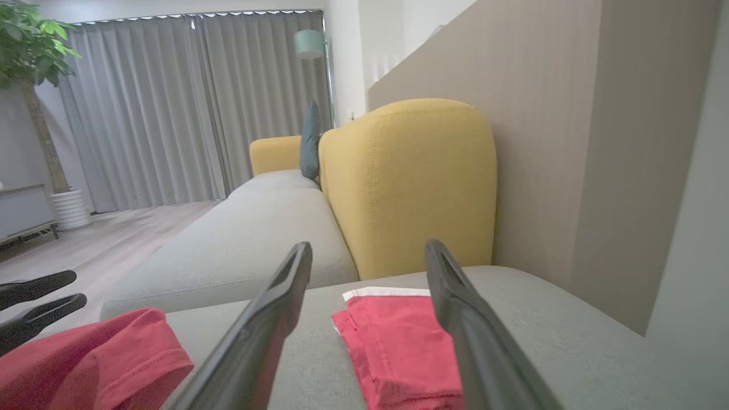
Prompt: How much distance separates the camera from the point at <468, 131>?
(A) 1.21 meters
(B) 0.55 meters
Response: (B)

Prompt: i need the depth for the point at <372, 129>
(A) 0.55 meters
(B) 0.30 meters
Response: (A)

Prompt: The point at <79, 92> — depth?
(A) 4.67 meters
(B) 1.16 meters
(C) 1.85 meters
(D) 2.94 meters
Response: (D)

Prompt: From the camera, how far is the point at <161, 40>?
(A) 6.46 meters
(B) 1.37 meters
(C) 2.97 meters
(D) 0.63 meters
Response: (C)

